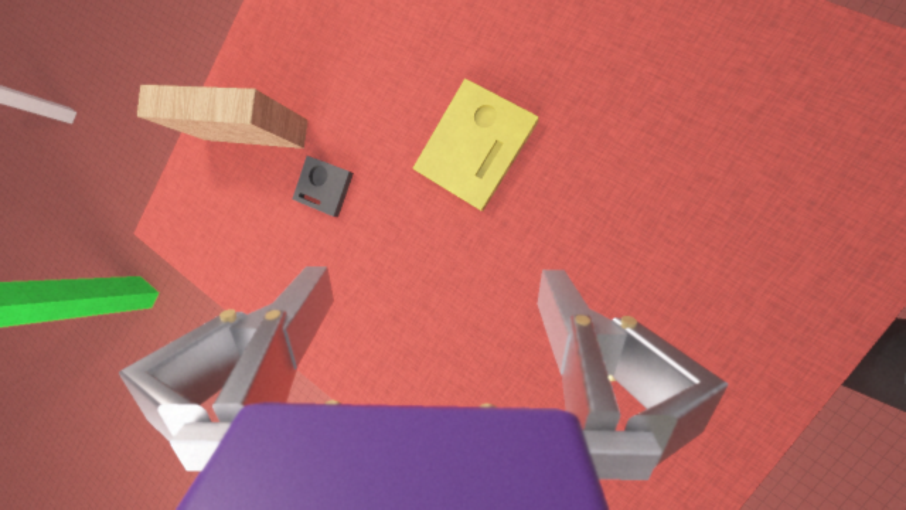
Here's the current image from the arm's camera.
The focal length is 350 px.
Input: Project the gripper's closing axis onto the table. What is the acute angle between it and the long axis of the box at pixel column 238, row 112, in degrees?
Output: About 8°
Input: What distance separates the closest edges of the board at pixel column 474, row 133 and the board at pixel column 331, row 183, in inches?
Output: About 3.5 inches
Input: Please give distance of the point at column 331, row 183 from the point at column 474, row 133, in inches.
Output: About 7.8 inches
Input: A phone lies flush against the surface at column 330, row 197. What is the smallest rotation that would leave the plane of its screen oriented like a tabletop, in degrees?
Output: About 1°
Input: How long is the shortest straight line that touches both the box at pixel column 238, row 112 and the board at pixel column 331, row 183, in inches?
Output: About 0.7 inches
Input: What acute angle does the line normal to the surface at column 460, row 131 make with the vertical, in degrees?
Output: About 0°
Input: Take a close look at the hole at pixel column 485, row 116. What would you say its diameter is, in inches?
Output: About 1.1 inches
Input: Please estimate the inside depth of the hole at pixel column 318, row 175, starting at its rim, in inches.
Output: About 0.3 inches
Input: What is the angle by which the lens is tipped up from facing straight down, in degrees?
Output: About 14°
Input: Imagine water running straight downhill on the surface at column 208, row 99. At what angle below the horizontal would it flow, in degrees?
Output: About 0°
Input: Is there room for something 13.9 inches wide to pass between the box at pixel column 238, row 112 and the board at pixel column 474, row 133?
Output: No
